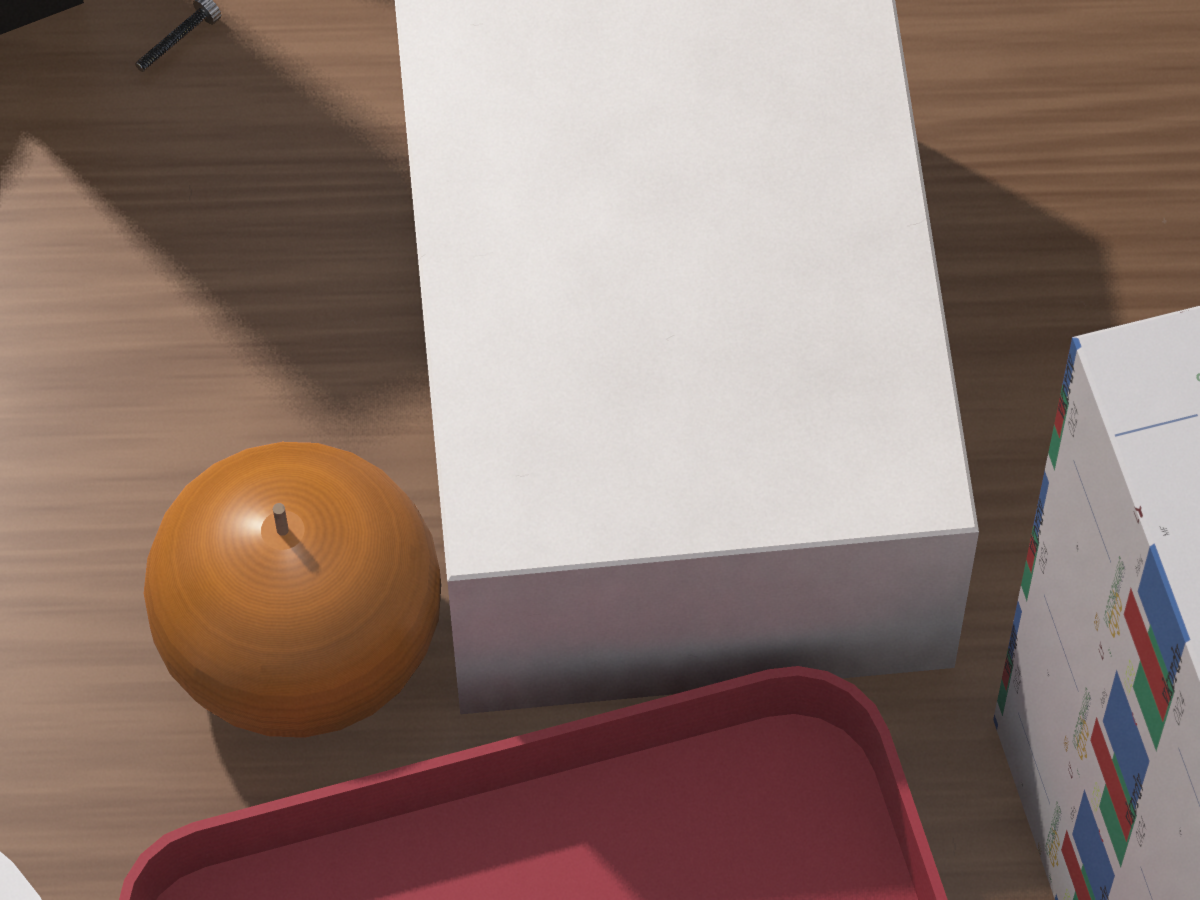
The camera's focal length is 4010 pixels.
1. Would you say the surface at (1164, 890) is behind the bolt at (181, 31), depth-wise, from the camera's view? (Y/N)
N.
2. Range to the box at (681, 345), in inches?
The distance between the lens and the box at (681, 345) is 32.6 inches.
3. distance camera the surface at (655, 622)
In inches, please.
The camera is separated from the surface at (655, 622) by 32.8 inches.
